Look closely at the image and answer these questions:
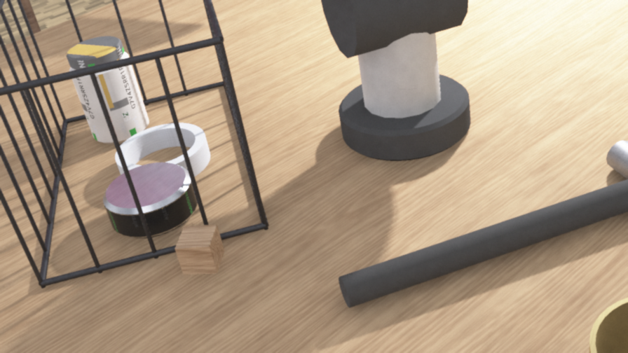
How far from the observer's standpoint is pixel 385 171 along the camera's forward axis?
739mm

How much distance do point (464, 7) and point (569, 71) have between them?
213 millimetres

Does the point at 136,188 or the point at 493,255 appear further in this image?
the point at 136,188

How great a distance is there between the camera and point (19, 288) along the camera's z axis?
67.7 cm

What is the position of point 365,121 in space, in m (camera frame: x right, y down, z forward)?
(0.051, -0.055, 0.757)

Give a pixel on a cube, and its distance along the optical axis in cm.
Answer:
[200, 249], 63.6 cm

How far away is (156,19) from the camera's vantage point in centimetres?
121.5

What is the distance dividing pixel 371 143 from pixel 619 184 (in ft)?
0.77

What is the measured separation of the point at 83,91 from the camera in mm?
841

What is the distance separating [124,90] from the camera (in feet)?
2.78

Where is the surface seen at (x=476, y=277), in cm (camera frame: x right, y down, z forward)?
(12.6, 7.8, 59.4)

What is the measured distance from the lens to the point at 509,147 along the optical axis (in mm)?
740

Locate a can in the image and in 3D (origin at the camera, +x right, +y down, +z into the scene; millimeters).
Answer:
(155, 197), at (-145, 20, 700)

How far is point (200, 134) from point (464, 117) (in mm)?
277

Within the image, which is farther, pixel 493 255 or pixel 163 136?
pixel 163 136

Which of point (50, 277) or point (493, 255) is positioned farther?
point (50, 277)

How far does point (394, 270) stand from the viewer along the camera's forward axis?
1.902 ft

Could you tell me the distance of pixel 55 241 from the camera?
730 mm

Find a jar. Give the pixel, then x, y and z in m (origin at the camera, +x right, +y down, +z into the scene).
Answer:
(112, 90), at (-0.222, -0.095, 0.839)

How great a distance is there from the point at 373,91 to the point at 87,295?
327 mm
